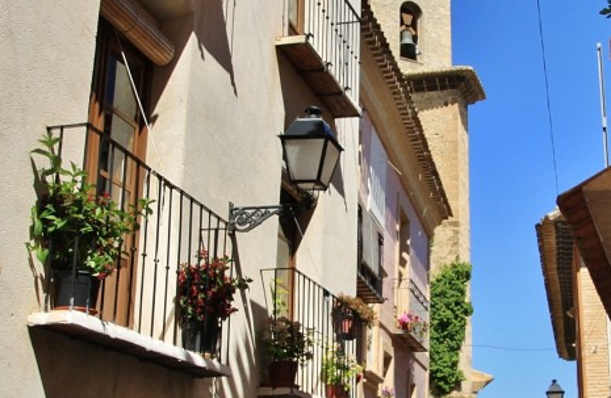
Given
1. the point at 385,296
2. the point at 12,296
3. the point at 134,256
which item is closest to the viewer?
the point at 12,296

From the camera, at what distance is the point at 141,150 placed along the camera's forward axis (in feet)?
24.8

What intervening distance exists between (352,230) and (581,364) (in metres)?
12.2

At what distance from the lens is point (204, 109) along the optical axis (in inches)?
317

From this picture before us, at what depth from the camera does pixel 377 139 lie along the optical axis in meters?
18.1

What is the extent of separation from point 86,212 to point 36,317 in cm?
61

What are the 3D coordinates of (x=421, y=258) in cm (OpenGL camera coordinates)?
(268, -137, -2443)

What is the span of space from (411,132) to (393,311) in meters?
3.44

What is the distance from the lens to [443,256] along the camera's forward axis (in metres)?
35.7

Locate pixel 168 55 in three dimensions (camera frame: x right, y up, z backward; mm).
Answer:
(-983, 1036, -7790)

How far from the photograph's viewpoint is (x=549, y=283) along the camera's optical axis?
27.1 m

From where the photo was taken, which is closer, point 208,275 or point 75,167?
point 75,167

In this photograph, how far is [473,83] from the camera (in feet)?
124

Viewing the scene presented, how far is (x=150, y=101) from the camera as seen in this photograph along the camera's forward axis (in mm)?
7735

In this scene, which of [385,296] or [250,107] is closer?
[250,107]

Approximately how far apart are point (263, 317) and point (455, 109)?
2899cm

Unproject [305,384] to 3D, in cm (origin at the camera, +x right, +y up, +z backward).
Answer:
(0, -169, -966)

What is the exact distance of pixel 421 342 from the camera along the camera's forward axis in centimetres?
2097

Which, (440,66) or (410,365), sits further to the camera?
(440,66)

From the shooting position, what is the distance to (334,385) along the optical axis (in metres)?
10.3

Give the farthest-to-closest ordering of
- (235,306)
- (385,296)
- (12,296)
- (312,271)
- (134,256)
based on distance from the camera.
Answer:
(385,296) → (312,271) → (235,306) → (134,256) → (12,296)

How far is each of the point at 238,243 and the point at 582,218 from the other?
277 cm

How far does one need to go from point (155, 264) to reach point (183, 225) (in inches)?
39.7
